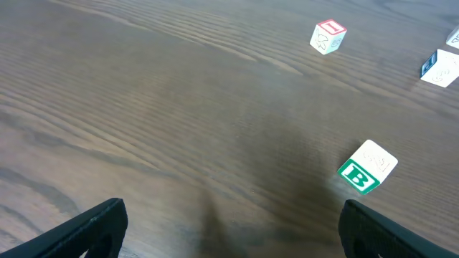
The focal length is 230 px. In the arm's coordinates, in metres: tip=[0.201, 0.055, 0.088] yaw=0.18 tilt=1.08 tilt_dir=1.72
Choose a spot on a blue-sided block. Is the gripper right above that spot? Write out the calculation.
Blue-sided block: at (431, 61)
Spot straight below the gripper: (221, 249)
Offset right in the image ≈ 0.257 m
Offset up in the image ≈ 0.212 m
Image right, in the arm's axes = (cos(yaw), sin(yaw)) = (cos(0.18), sin(0.18)) = (0.984, 0.179)
Image up, in the arm's axes = (-sin(yaw), cos(yaw)) = (-0.179, 0.984)
Move = offset right × image right + offset up × image up = 0.257 × (0.984, 0.179) + 0.212 × (-0.179, 0.984) = (0.215, 0.255) m
Target = tip + move = (0.201, 0.055) + (0.215, 0.255) = (0.416, 0.310) m
Distance to move = √(0.215² + 0.255²) = 0.334 m
Lined up (within 0.02 m)? 0.334 ≥ 0.02, so no
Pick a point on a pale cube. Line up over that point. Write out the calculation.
Pale cube: at (328, 33)
Spot straight below the gripper: (221, 249)
Offset right in the image ≈ 0.129 m
Offset up in the image ≈ 0.246 m
Image right, in the arm's axes = (cos(yaw), sin(yaw)) = (cos(0.18), sin(0.18)) = (0.984, 0.179)
Image up, in the arm's axes = (-sin(yaw), cos(yaw)) = (-0.179, 0.984)
Move = offset right × image right + offset up × image up = 0.129 × (0.984, 0.179) + 0.246 × (-0.179, 0.984) = (0.083, 0.265) m
Target = tip + move = (0.201, 0.055) + (0.083, 0.265) = (0.284, 0.320) m
Distance to move = √(0.083² + 0.265²) = 0.278 m
Lined up before the move (within 0.02 m)? 0.278 ≥ 0.02, so no
